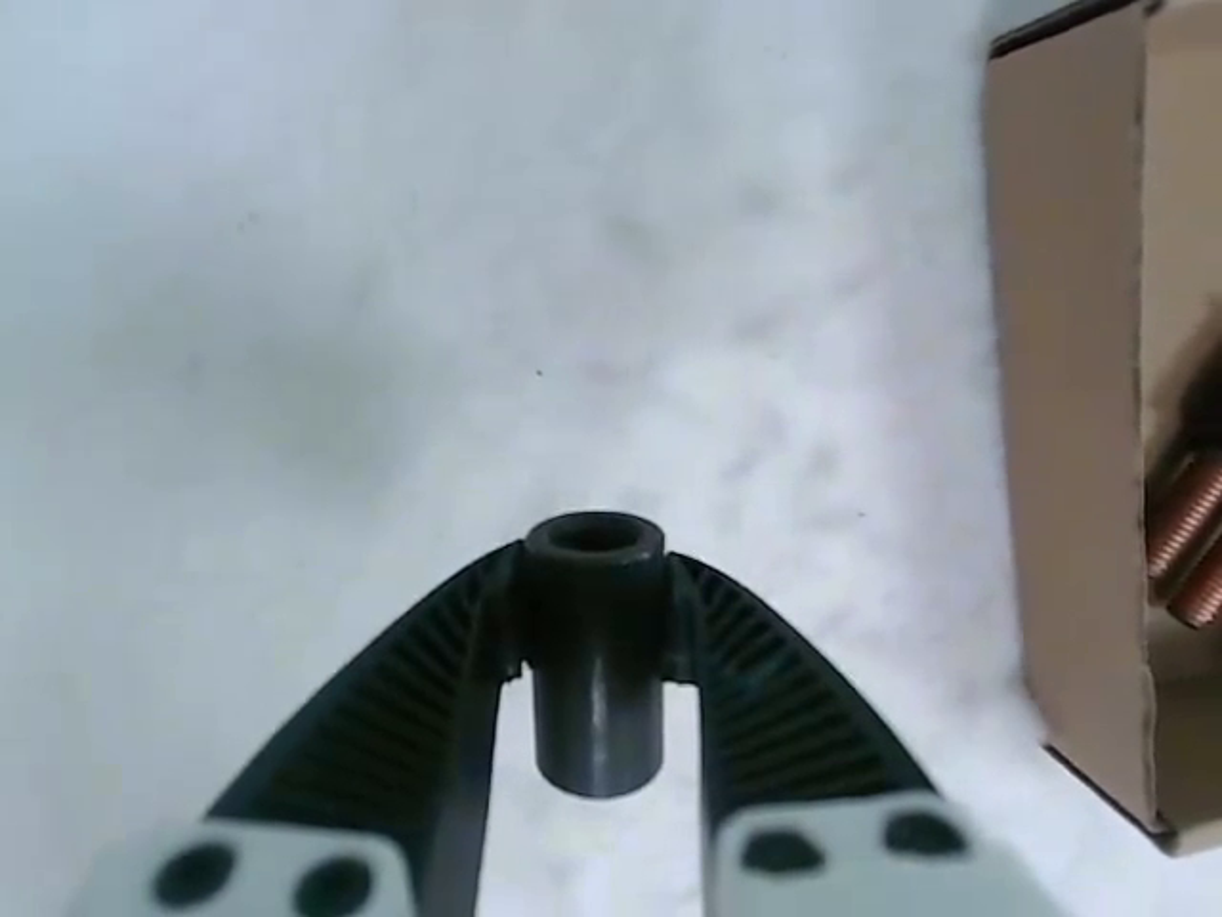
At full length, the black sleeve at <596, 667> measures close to 4.2 centimetres.
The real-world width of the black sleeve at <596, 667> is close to 2.2 centimetres.
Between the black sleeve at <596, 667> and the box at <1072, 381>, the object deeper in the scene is the box.
